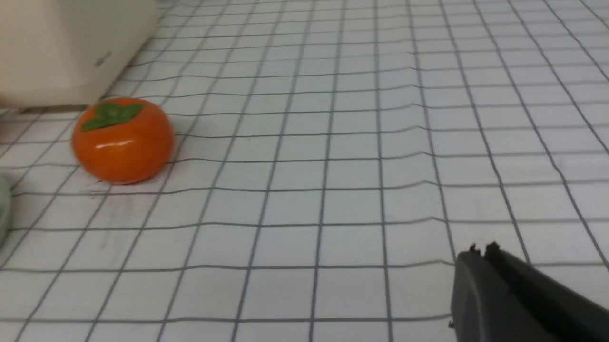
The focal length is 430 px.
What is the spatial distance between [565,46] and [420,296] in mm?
415

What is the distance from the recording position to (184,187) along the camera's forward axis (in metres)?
0.393

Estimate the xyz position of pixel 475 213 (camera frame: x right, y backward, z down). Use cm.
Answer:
(12.6, -33.8, 2.7)

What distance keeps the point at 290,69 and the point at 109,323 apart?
365 mm

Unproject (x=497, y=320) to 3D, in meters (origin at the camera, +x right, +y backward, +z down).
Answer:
(0.034, -0.079, 0.026)

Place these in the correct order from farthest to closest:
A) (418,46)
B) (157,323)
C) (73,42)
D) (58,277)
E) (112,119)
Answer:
1. (418,46)
2. (73,42)
3. (112,119)
4. (58,277)
5. (157,323)

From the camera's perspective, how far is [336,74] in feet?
1.730

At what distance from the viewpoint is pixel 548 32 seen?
22.00 inches

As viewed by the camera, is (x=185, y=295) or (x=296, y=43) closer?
(x=185, y=295)

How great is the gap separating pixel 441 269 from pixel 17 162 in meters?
0.427

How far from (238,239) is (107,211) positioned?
0.419 ft

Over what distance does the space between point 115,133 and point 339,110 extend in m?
0.223

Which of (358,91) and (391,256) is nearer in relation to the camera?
(391,256)

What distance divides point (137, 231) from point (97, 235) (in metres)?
0.034

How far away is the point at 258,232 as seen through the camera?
34.3cm

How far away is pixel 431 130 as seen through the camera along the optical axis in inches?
16.76

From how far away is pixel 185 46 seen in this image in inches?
24.71

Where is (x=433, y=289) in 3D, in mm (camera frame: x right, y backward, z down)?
(80, -290, 75)

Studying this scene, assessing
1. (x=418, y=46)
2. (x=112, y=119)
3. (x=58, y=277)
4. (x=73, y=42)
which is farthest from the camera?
(x=418, y=46)

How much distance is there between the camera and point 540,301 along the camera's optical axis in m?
0.084

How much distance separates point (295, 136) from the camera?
17.27 inches

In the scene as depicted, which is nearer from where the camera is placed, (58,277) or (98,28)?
(58,277)

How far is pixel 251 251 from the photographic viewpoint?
329 mm
